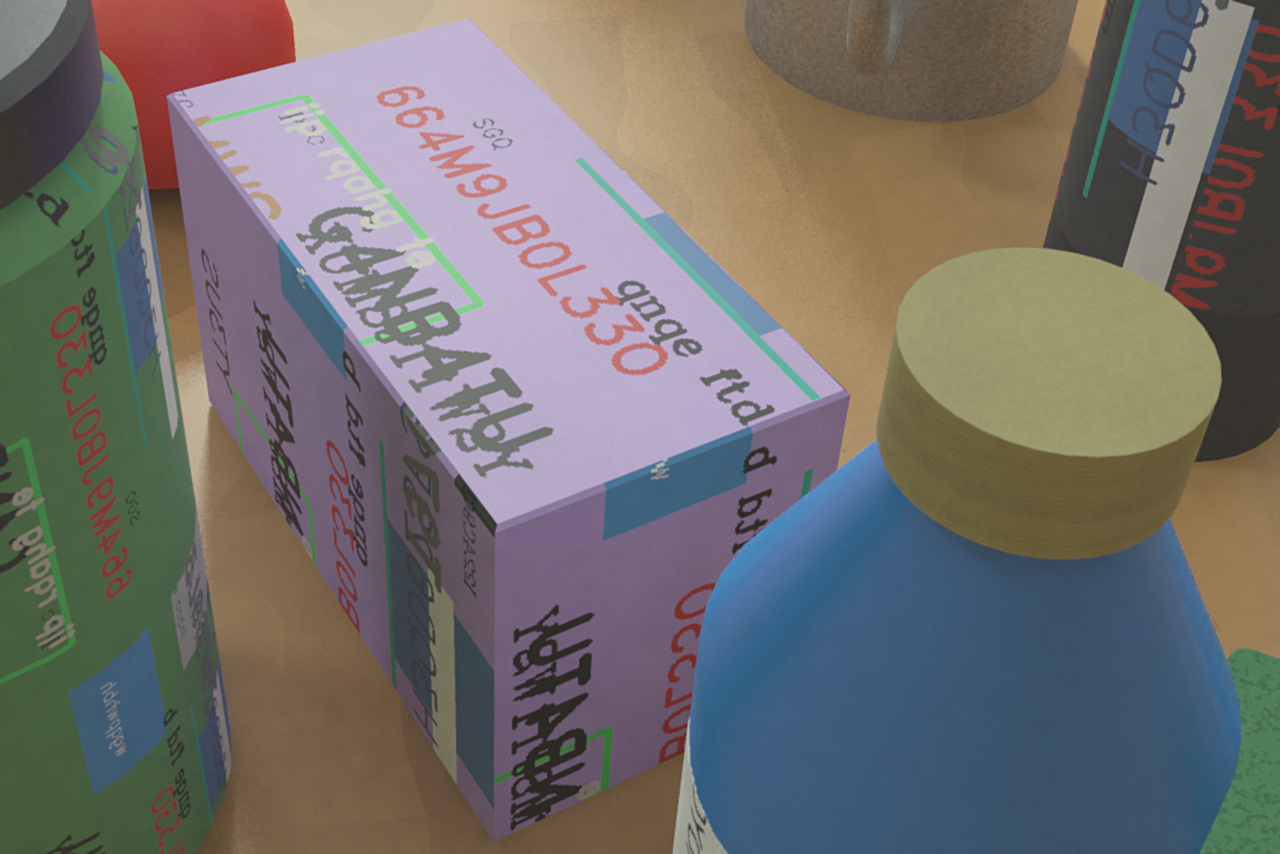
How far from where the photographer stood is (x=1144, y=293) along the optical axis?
0.175m

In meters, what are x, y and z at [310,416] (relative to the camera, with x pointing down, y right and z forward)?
(-0.002, -0.057, 0.317)

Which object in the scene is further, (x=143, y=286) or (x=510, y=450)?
(x=510, y=450)

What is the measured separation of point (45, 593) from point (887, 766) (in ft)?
0.376

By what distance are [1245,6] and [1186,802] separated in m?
0.180

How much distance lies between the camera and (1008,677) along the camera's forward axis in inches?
6.79

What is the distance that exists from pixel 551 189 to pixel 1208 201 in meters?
0.125

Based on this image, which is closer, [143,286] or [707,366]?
[143,286]

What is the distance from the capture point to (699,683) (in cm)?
19.8

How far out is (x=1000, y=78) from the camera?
0.472 metres

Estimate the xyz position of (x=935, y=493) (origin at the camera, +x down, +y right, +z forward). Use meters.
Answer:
(0.006, 0.027, 0.167)

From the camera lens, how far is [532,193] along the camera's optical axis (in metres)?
0.313

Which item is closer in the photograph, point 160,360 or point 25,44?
point 25,44

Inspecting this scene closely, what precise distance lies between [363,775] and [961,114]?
0.830 ft

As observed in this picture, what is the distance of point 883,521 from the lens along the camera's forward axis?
17.7 cm

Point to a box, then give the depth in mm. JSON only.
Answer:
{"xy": [489, 399], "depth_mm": 273}

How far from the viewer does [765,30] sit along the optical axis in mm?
488

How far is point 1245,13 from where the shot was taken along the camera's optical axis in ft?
1.040
